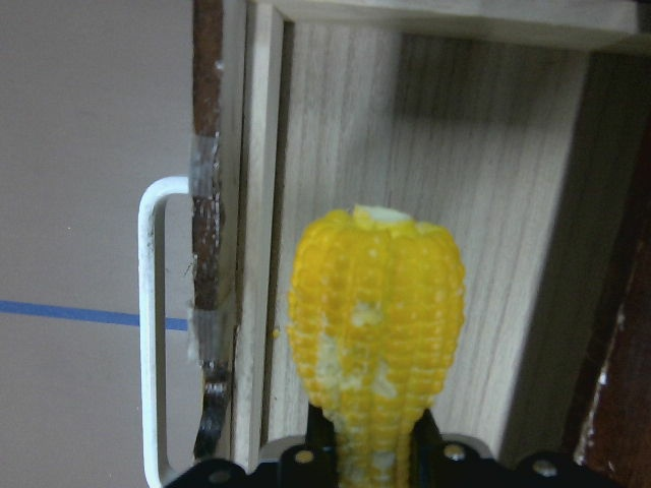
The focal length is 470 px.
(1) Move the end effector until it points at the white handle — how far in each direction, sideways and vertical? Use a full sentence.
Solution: In its own frame, the gripper should go toward the white handle by 10.1 centimetres to the left and 7.0 centimetres down.
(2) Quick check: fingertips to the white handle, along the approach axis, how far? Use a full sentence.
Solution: The approach-axis offset between the TCP and the white handle is 7.7 centimetres.
